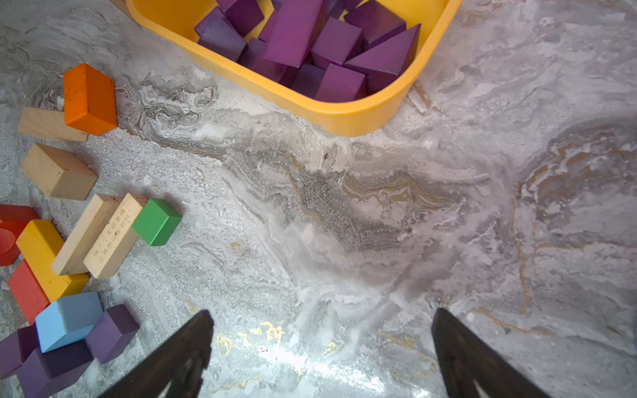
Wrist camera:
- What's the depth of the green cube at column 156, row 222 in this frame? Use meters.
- 0.199 meters
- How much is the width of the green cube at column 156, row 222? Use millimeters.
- 33 millimeters
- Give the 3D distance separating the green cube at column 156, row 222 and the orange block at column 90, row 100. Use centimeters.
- 14.6 centimeters
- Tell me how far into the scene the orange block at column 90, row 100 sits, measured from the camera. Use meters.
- 0.227 meters
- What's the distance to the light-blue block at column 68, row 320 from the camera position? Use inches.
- 7.5 inches
